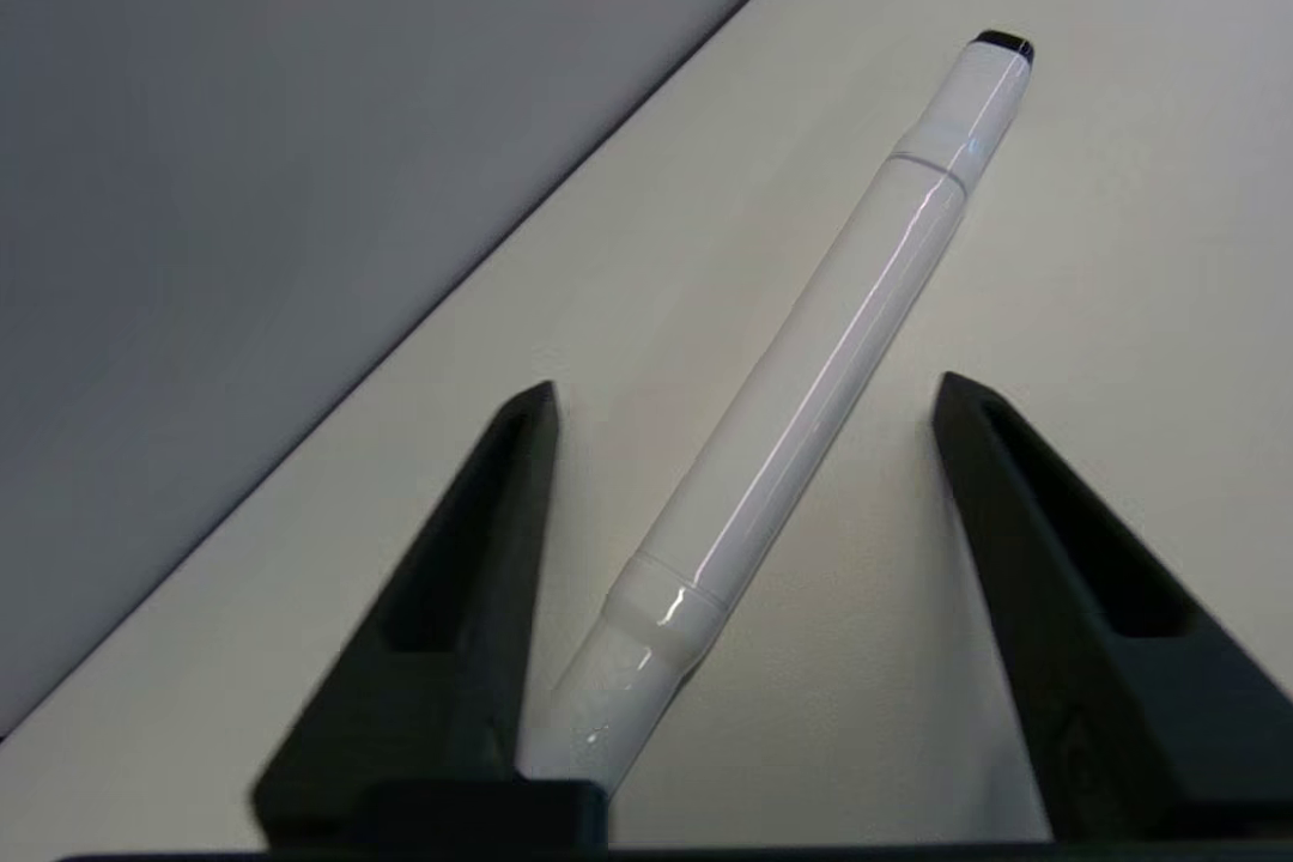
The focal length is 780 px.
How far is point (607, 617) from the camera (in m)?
0.11
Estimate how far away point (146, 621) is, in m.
0.13
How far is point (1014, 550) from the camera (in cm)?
9.9
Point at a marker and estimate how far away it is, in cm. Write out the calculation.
Pixel: (827, 359)
Edges: (741, 386), (832, 441)
Apparent size = √((832 - 741)² + (441 - 386)²) = 106 px
Actual size ≈ 1.7 cm
Depth = focal length · actual size / apparent size = 780 · 1.7 / 106 = 12.5 cm
